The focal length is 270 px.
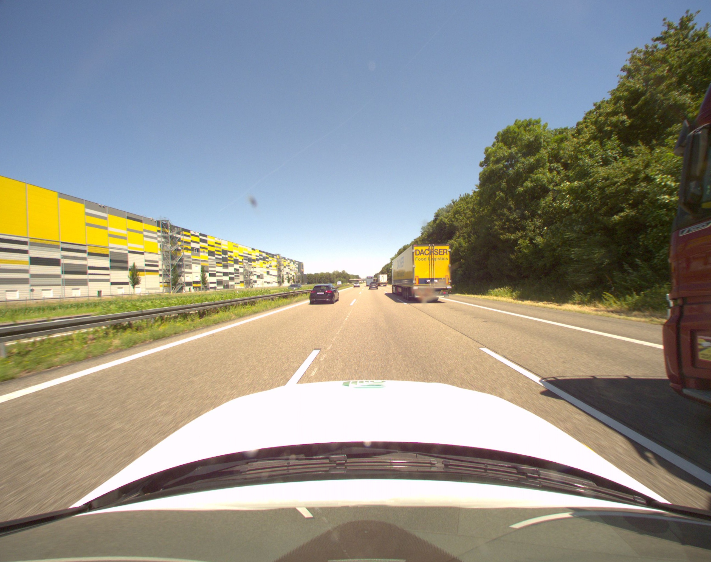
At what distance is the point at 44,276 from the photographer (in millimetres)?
66099

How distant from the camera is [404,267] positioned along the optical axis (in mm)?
21927

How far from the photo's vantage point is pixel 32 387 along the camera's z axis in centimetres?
410

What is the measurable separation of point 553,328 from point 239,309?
13185 mm

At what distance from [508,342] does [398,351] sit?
109 inches

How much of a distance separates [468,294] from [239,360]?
24368mm

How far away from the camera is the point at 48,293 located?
219ft

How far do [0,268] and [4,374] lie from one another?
9046 centimetres

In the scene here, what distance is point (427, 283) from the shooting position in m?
16.9

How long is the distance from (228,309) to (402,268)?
14259mm

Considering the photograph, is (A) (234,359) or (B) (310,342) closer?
(A) (234,359)

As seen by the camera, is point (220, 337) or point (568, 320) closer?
point (220, 337)

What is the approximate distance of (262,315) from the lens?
42.4 ft

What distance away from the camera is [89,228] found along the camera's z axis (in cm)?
7750

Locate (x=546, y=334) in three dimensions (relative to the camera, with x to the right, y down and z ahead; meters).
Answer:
(4.96, 1.46, 7.09)

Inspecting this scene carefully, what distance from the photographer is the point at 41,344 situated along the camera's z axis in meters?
6.54

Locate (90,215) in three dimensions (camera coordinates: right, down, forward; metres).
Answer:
(-79.03, -18.44, 77.72)

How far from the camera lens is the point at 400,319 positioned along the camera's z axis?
35.0 feet

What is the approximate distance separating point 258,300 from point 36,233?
85897 millimetres

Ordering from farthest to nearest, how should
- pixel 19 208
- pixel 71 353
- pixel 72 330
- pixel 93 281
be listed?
pixel 93 281 → pixel 19 208 → pixel 72 330 → pixel 71 353

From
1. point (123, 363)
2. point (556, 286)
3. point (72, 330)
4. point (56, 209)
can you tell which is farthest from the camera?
point (56, 209)

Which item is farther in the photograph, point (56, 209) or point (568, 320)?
point (56, 209)

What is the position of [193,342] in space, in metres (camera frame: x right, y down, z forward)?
(-4.49, 1.68, 7.17)
